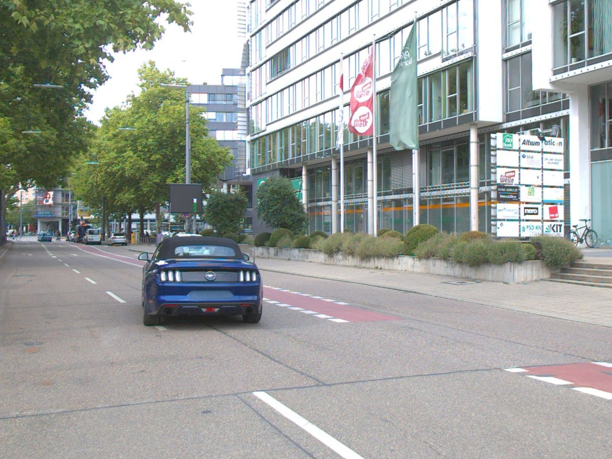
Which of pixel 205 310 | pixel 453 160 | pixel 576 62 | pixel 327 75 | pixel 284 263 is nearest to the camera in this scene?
pixel 205 310

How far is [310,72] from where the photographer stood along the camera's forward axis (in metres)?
52.8

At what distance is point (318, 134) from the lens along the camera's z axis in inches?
2011

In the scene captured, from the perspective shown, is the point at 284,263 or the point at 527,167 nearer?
the point at 527,167

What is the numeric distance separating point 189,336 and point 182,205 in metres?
42.5

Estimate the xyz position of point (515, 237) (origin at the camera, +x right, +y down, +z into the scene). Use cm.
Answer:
(634, 24, 2059)

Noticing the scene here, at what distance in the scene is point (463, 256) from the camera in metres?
20.9

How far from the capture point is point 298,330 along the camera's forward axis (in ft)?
35.7

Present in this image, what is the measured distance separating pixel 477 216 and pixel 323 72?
2034 centimetres

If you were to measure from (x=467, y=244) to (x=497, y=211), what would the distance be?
1484 millimetres

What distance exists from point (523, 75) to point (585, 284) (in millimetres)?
19280

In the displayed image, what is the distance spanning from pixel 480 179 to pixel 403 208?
31.6ft

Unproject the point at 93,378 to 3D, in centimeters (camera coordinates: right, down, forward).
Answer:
(-223, 150, 732)

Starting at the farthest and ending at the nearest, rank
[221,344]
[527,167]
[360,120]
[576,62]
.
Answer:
1. [360,120]
2. [576,62]
3. [527,167]
4. [221,344]

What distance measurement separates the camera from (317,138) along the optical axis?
5128 centimetres

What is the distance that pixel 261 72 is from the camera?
6304 cm

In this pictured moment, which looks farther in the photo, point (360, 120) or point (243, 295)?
point (360, 120)

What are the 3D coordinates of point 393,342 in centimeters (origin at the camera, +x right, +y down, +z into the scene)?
(124, 152, 968)

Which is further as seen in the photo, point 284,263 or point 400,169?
point 400,169

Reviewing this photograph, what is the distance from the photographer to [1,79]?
112ft

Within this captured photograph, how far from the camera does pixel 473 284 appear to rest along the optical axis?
1918 cm

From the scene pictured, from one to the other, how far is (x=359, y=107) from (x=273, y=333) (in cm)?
2062

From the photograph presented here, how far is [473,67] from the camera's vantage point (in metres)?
33.9
